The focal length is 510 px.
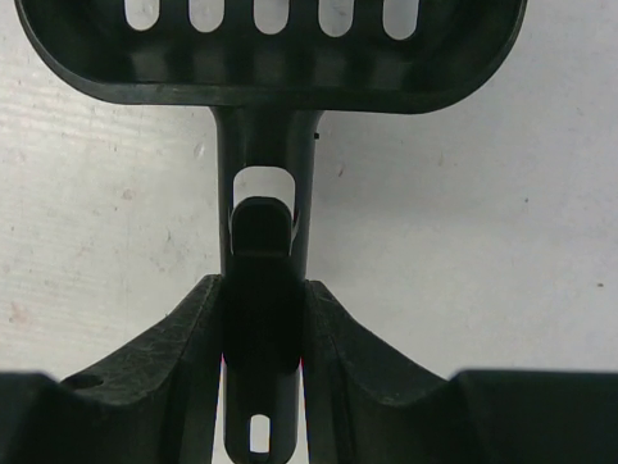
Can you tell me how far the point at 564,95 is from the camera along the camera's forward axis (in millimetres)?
191

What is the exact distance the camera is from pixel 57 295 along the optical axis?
0.204m

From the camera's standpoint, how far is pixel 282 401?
135 millimetres

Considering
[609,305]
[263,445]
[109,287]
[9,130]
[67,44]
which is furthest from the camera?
[609,305]

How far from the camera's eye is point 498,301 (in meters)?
0.236

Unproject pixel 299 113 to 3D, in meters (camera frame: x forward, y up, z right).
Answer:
(0.114, 0.027, -0.002)

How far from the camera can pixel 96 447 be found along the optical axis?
0.047 meters

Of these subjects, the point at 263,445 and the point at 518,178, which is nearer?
the point at 263,445

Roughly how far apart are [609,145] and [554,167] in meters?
0.022

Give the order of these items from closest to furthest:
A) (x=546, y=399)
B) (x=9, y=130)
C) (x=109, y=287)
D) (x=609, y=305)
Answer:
(x=546, y=399)
(x=9, y=130)
(x=109, y=287)
(x=609, y=305)

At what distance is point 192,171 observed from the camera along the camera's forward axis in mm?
186

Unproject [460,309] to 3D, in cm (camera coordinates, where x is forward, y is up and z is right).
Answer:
(23.5, -3.5, 6.9)

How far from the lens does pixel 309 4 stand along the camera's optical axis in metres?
0.120

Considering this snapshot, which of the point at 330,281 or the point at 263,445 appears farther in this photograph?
the point at 330,281

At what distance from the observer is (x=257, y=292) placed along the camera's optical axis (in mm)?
127

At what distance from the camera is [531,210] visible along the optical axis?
0.214 meters

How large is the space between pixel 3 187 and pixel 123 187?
44 mm

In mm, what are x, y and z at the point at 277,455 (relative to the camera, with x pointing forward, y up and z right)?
(139, -62, -9)

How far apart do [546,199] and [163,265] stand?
6.27 inches

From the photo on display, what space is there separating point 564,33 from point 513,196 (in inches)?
2.46

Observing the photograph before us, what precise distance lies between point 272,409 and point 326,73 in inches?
3.41

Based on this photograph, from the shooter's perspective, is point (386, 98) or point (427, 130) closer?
point (386, 98)

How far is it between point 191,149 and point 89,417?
0.149m
